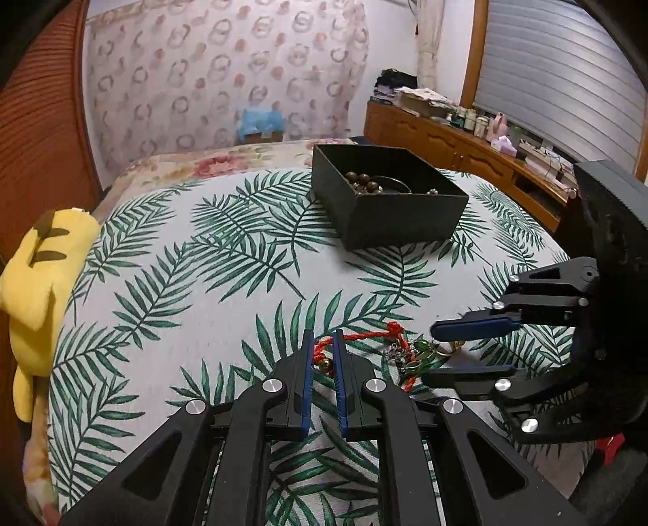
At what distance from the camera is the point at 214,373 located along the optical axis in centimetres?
13.1

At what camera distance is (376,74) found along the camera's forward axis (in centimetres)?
167.6

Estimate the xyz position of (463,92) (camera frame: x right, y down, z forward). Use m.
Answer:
(1.104, -1.444, 1.321)

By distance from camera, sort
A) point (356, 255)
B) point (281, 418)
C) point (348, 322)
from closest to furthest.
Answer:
point (281, 418)
point (348, 322)
point (356, 255)

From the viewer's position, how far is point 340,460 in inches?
4.10

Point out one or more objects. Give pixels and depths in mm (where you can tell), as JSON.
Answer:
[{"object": "wooden cabinet", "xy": [446, 142], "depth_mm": 1304}, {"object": "red cord bracelet", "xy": [367, 336]}, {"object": "round table", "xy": [203, 283], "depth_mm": 177}, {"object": "black box", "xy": [389, 202], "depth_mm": 187}, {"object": "bed", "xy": [227, 158], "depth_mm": 1072}, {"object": "yellow plush toy", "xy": [41, 275]}]

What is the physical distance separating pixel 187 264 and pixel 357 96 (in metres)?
2.315

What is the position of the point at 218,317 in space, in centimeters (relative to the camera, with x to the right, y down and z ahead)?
(-7.2, 2.9, 15.9)

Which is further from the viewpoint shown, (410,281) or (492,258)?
(492,258)

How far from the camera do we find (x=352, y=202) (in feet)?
0.607

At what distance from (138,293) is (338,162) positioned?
0.251 metres

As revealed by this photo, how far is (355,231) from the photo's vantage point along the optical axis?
0.201m

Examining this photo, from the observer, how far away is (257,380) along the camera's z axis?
0.133 meters

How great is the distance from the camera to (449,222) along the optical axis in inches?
8.90

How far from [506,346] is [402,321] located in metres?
0.098

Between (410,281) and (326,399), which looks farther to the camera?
(410,281)

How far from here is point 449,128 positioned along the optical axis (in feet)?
4.260

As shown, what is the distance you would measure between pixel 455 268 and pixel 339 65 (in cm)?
217.1
